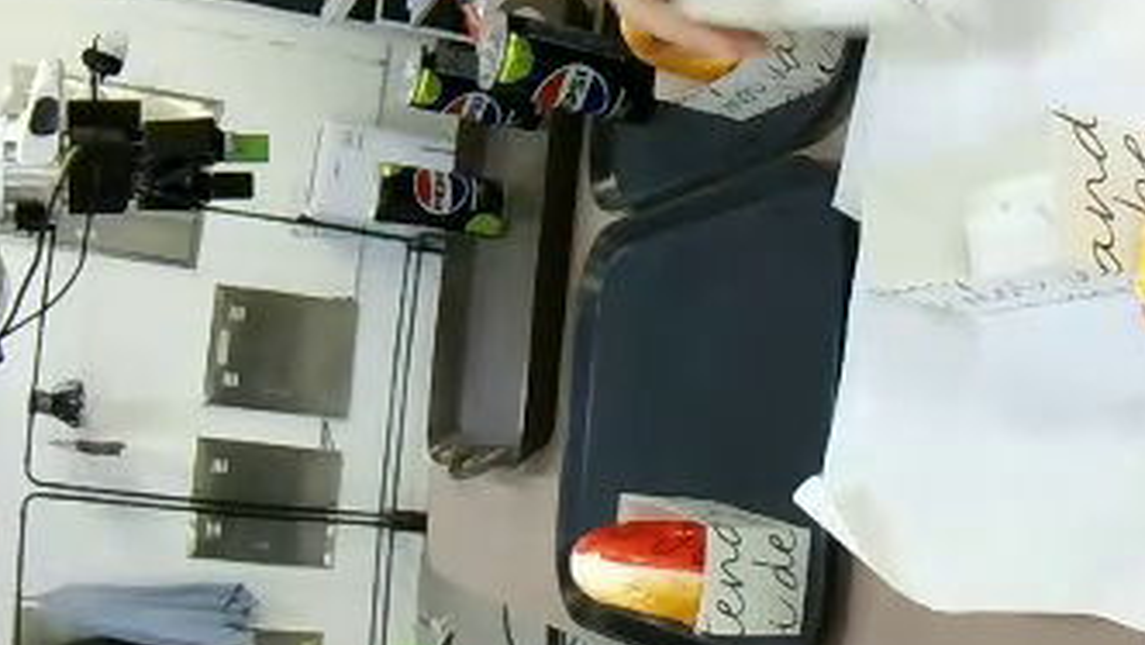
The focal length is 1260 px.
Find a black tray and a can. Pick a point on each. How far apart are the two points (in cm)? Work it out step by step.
Black tray: pixel (715, 294), depth ~ 65.5 cm
Can: pixel (456, 201), depth ~ 91.6 cm
Gap in the image plane ~ 21.3 cm
Depth gap = 91.6 - 65.5 = 26.1 cm
Straight-line distance = sqrt(gap in the image plane**2 + depth gap**2) = sqrt(21.3**2 + 26.1**2) = 33.7 cm
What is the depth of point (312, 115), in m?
3.670
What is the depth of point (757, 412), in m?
0.611
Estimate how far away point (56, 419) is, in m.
3.312
